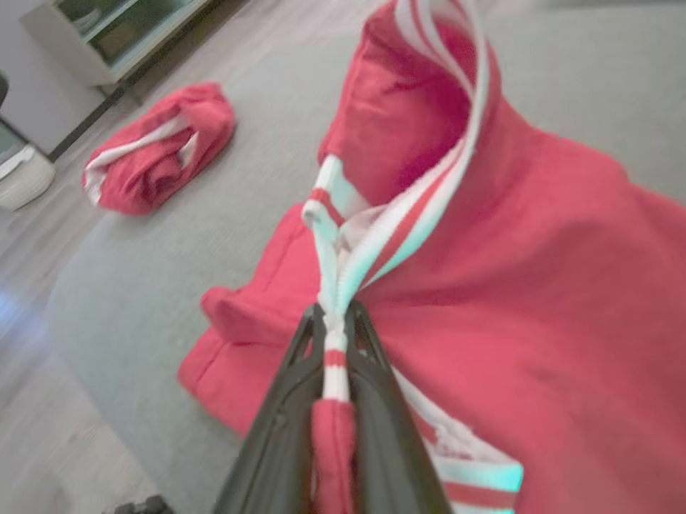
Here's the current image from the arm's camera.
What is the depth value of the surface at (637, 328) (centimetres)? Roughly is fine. About 12 centimetres.
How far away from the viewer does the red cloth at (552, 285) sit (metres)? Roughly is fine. Around 0.13 metres.
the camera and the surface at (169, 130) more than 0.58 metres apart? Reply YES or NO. NO
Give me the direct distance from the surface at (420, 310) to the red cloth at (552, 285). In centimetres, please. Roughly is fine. About 5 centimetres.
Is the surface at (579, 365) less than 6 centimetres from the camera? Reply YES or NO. NO
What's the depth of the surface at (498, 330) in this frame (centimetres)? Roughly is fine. About 13 centimetres from the camera.
